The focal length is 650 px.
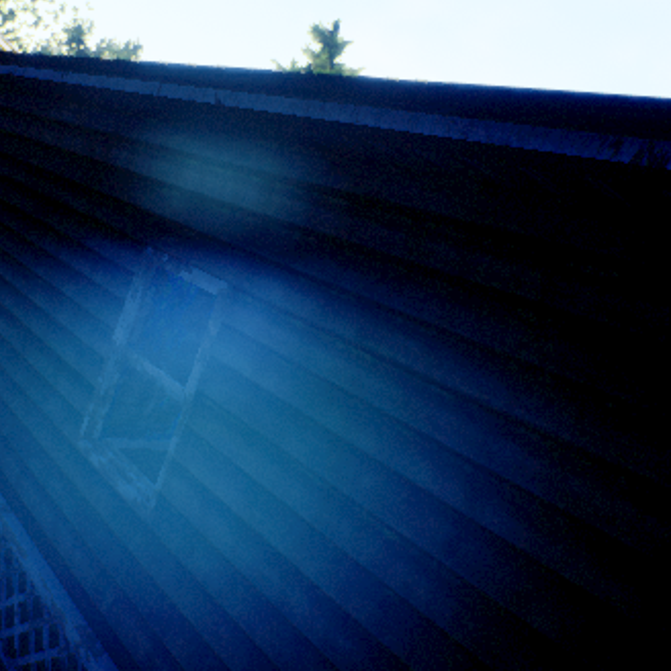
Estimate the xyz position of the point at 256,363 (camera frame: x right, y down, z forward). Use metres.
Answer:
(-0.47, 0.15, 3.85)

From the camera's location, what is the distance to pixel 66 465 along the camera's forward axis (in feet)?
16.0

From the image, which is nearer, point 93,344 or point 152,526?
point 152,526

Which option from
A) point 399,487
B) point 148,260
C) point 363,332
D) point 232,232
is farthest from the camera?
point 148,260

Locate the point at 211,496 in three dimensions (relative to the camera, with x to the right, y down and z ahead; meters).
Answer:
(-0.74, 0.93, 3.93)

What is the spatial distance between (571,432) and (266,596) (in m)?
1.78

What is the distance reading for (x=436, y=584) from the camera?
3077 mm

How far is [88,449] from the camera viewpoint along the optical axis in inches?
185

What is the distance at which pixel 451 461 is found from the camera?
3096mm

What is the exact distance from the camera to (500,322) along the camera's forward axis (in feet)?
9.95

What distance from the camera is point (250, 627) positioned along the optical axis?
3.64 metres

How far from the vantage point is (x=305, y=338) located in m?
3.65

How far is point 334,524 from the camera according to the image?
11.2ft

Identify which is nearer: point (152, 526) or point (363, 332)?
point (363, 332)

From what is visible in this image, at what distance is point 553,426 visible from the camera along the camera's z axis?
113 inches

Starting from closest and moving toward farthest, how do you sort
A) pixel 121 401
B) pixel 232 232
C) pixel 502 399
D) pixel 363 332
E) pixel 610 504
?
pixel 610 504 < pixel 502 399 < pixel 363 332 < pixel 232 232 < pixel 121 401

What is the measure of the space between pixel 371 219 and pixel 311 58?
87.7 ft

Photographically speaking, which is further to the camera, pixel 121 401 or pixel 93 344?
pixel 121 401

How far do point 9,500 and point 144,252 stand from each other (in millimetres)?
2489

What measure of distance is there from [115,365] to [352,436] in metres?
2.18

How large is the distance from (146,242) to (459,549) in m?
2.93

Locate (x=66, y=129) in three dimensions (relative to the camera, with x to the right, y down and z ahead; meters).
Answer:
(-2.53, -1.94, 5.68)

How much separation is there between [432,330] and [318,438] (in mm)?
837
